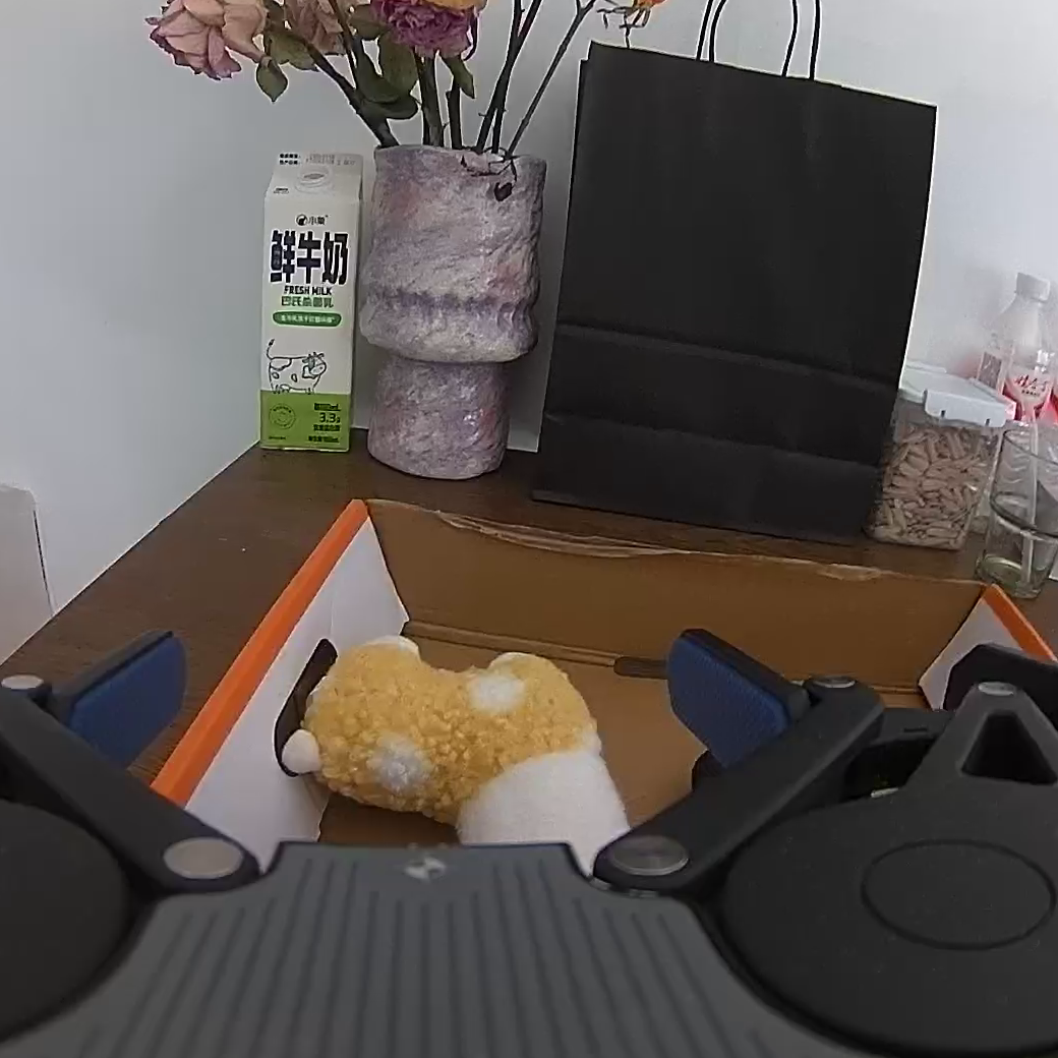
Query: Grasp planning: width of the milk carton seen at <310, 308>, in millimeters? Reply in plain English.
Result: From the image, the width of the milk carton seen at <310, 308> is estimated at 72 millimeters.
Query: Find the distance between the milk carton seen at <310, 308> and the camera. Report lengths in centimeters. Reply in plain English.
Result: The milk carton seen at <310, 308> sits 57.0 centimeters from the camera.
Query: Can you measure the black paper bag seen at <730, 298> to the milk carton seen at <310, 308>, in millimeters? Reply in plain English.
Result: The Euclidean distance from the black paper bag seen at <730, 298> to the milk carton seen at <310, 308> measures 309 millimeters.
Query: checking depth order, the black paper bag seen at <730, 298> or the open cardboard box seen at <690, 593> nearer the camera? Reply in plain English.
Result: Between the black paper bag seen at <730, 298> and the open cardboard box seen at <690, 593>, the one closer to the camera is the open cardboard box.
